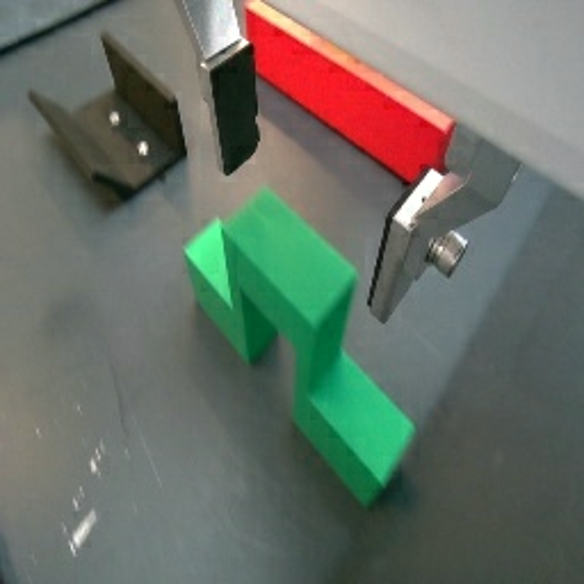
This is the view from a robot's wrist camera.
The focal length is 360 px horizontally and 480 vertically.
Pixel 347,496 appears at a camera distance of 0.21 meters.
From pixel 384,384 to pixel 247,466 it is 0.10 meters.
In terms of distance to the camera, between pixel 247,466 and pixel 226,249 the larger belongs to pixel 247,466.
